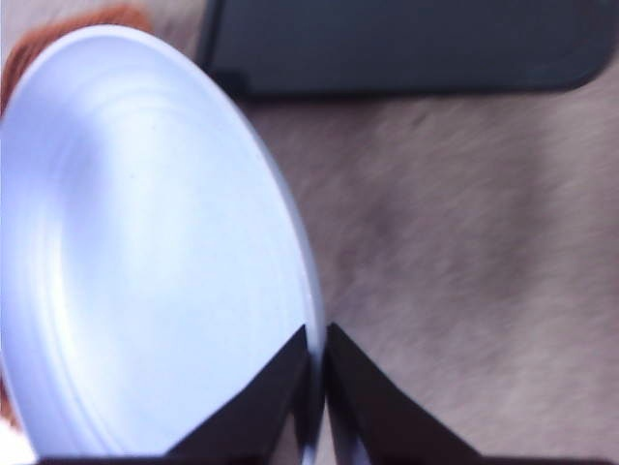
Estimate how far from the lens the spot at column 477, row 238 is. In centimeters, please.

It's roughly 20.6 cm from the lens.

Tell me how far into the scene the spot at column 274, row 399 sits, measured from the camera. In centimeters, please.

Its depth is about 8.1 cm.

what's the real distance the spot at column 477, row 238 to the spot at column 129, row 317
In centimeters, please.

About 16.0 cm, straight-line.

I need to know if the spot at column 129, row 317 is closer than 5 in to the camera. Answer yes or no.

no

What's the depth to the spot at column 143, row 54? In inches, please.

I'd say 5.5 in.

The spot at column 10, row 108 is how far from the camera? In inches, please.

It's about 6.9 in away.

